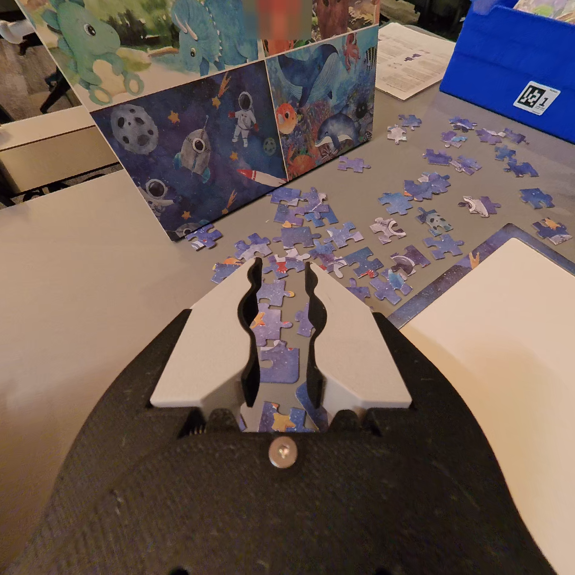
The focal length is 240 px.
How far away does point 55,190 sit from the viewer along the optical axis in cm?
28.8

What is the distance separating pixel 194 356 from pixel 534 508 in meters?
0.23

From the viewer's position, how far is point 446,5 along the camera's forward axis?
4.798 feet

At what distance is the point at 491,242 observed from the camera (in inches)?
10.04

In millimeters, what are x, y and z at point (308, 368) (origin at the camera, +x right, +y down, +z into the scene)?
(15, 59, 177)

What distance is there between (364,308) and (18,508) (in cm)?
23.6

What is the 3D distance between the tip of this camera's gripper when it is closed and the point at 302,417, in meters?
0.11

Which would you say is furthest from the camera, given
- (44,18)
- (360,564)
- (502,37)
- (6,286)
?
(502,37)

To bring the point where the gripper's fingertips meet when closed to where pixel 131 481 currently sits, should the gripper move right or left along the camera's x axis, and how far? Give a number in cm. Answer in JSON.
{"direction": "left", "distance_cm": 3.0}

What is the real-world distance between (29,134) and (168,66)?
302 mm

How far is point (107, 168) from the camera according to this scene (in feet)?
1.01

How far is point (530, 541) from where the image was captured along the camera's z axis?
0.04 meters

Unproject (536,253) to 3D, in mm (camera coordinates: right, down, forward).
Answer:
(257, -35, 249)

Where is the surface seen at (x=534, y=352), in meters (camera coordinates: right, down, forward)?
(0.204, 0.054, 0.199)

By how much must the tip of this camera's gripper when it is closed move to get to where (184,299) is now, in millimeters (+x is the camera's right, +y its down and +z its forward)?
(-92, 25, 63)

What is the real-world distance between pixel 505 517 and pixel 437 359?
0.17 m

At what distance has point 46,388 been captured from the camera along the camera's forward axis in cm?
17.8

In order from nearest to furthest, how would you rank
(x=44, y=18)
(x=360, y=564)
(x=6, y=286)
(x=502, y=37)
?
(x=360, y=564) → (x=44, y=18) → (x=6, y=286) → (x=502, y=37)

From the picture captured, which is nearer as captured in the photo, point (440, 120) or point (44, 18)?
point (44, 18)

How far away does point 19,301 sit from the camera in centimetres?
21.0

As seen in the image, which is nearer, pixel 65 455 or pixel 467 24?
pixel 65 455

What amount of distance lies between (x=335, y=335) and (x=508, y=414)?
189 millimetres

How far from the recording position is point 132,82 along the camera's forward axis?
0.556 feet

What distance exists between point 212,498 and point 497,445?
0.21 meters

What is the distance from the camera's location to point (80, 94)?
0.16m

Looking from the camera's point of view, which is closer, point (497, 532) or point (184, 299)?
point (497, 532)

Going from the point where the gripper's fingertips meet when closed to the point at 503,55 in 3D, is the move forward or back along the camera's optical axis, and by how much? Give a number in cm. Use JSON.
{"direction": "forward", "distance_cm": 18.3}
